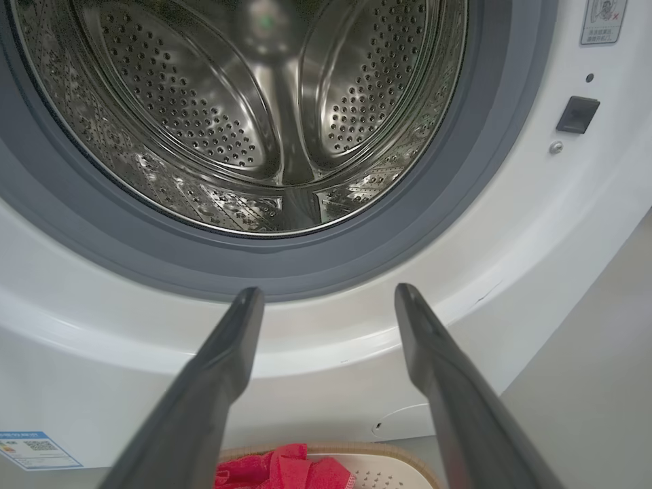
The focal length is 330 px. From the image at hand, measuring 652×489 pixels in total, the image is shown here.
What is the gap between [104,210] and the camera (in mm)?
239

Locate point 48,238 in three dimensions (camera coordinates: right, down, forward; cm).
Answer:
(-18.6, -0.4, 22.2)

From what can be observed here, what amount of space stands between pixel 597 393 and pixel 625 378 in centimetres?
10.0

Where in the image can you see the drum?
(244, 102)

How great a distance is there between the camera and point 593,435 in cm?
51.3

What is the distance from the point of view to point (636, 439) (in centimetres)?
51.5

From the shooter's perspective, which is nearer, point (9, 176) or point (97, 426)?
point (9, 176)

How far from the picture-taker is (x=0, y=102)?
0.179 m

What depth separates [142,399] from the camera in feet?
0.987

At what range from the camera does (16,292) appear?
0.238 meters

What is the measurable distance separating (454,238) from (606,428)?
58.1 cm

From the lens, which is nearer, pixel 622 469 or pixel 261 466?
pixel 261 466

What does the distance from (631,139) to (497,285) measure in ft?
0.458

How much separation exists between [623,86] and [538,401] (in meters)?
0.559

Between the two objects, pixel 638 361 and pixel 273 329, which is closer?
pixel 273 329

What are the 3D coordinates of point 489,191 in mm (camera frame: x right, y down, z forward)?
(118, -39, 234)

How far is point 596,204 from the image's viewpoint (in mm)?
223

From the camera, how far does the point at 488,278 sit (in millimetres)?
277
